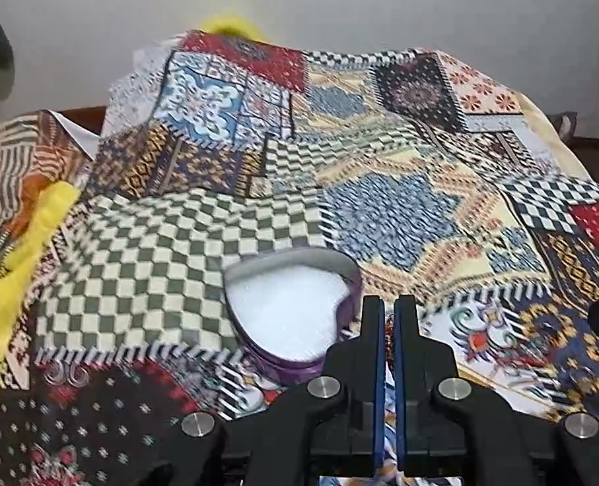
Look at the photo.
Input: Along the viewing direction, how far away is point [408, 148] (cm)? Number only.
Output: 45
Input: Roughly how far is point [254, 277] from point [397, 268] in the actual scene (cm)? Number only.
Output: 11
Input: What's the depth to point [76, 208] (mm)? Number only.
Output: 448
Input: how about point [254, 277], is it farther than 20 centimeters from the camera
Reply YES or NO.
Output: YES
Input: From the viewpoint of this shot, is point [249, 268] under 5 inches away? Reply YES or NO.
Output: NO
